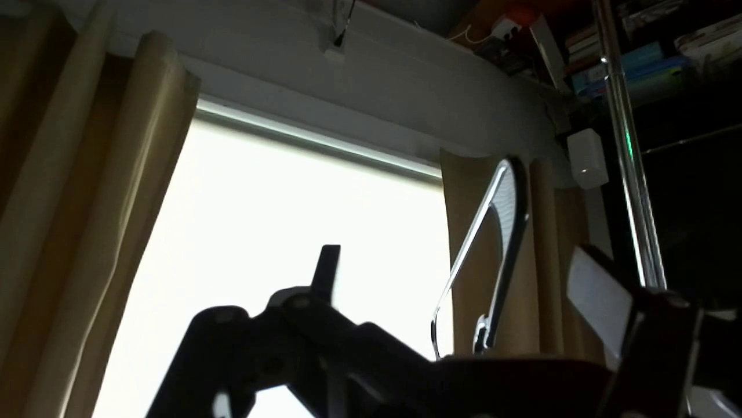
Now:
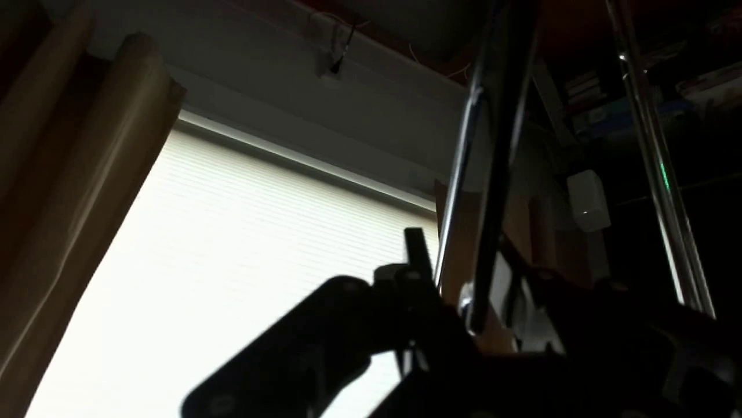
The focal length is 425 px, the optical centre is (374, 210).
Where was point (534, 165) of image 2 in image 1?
[536, 123]
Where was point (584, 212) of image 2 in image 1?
[583, 171]
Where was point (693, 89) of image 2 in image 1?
[691, 45]
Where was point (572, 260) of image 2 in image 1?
[572, 216]
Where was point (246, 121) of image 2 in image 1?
[259, 104]
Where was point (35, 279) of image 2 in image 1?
[99, 270]
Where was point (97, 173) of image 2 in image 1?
[136, 171]
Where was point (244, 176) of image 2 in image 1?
[262, 158]
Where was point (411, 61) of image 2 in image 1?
[412, 26]
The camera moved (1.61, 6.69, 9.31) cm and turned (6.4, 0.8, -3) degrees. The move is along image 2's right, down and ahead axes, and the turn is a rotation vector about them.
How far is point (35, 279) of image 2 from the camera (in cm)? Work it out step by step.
In image 1: (99, 270)
Lens distortion: small
Without the rotation = (99, 270) rotated by (-6.4, -0.8, 3) degrees = (81, 305)
Parallax in x = 81 - 35 = 46 px
Pixels from centre = 81 - 374 = -293 px
Depth = (focal length * move right - pixels from centre * move ahead) / parallax = (425 * 1.61 - (-293) * 9.31) / 46 = (684.25 - (-2727.83)) / 46 = 3412.08 / 46 = 74.2 cm
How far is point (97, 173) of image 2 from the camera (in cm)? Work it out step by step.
In image 1: (136, 171)
Lens distortion: small
Without the rotation = (136, 171) rotated by (-6.4, -0.8, 3) degrees = (131, 206)
Parallax in x = 131 - 97 = 34 px
Pixels from centre = 131 - 374 = -243 px
Depth = (focal length * move right - pixels from centre * move ahead) / parallax = (425 * 1.61 - (-243) * 9.31) / 34 = (684.25 - (-2262.33)) / 34 = 2946.58 / 34 = 86.7 cm
